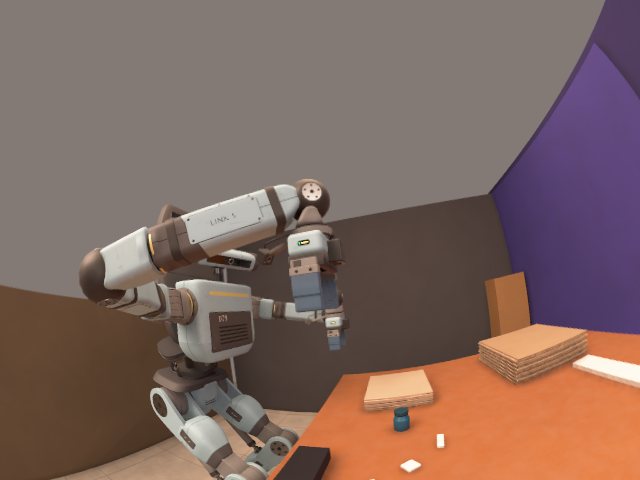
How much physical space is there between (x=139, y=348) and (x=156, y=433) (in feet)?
2.448

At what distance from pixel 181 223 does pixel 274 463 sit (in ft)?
3.896

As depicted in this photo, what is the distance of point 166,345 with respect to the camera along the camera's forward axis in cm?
77.2

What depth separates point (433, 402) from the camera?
25.96 inches

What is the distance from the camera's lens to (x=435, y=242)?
2.181m

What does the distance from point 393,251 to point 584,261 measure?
5.460 feet

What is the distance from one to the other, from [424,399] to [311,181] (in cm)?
77.8

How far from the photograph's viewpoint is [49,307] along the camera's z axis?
0.804 m

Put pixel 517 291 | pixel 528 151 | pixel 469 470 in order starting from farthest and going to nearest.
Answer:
pixel 517 291
pixel 528 151
pixel 469 470

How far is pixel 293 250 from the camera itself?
358mm

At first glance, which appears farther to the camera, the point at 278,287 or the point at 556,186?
the point at 278,287

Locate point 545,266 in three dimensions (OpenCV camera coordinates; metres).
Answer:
(1.710, 0.201, 1.322)

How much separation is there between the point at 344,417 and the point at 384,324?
1.557 metres

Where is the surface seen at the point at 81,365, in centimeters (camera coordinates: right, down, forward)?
(-153.3, 80.7, 91.0)

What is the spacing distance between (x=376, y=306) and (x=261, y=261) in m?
1.966

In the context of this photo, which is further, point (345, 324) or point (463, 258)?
point (463, 258)

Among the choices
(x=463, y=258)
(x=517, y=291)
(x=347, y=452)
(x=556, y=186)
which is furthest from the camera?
(x=463, y=258)

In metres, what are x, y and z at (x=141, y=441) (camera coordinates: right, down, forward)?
(-1.361, 1.537, 1.082)

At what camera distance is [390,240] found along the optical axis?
7.569ft

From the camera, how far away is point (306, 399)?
7.051 feet

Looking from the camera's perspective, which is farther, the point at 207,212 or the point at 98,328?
the point at 98,328

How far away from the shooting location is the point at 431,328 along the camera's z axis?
201.3 cm

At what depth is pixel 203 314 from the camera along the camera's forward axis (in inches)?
30.36
